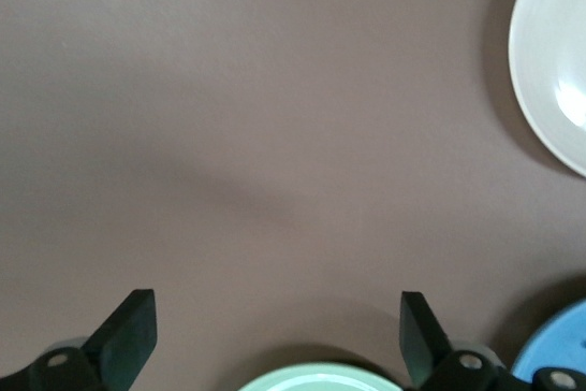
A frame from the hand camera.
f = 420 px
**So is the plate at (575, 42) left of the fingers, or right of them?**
Right

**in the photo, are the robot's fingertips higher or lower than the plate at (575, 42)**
Lower

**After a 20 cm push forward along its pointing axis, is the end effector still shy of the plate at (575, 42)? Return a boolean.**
False

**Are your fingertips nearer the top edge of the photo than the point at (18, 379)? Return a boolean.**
True

